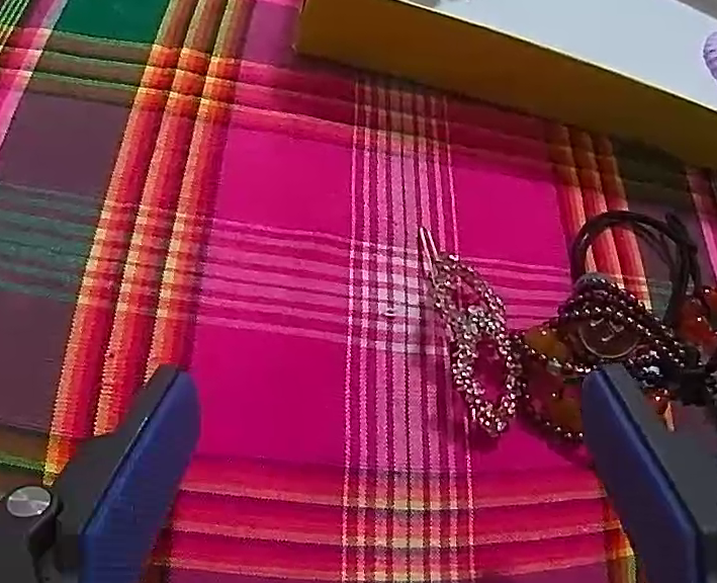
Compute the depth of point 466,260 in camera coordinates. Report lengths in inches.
7.1in
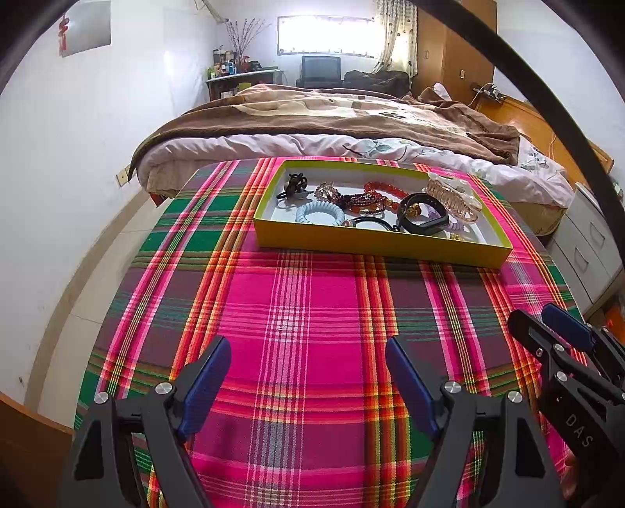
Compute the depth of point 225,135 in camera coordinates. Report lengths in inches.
24.4in
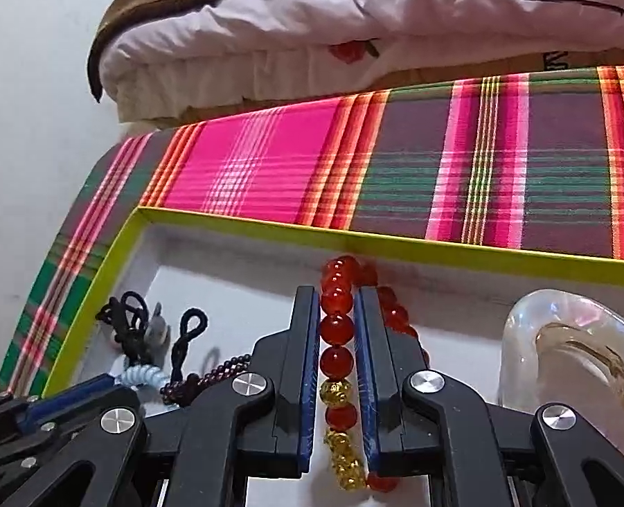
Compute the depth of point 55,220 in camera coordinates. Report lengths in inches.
48.3in
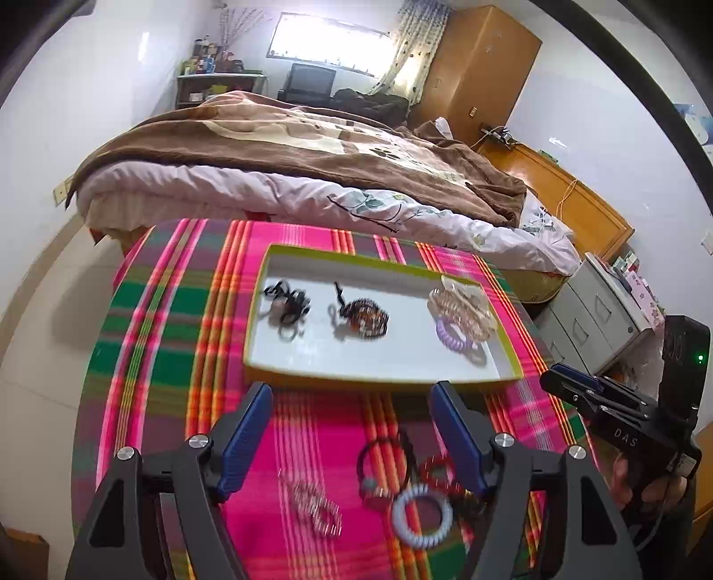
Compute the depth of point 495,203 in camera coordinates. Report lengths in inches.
39.9in
